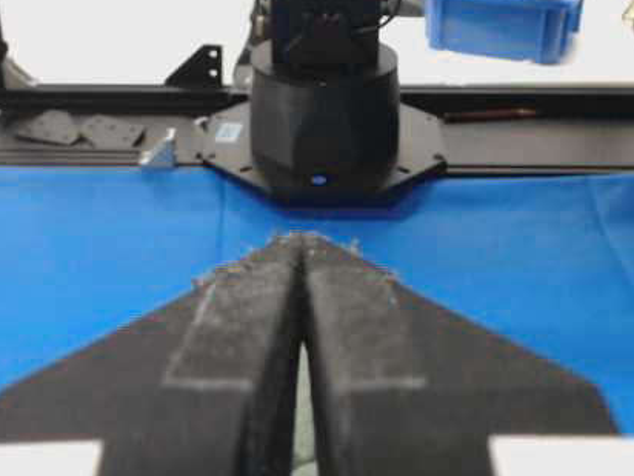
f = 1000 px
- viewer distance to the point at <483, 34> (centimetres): 136.7
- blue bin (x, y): <502, 14>
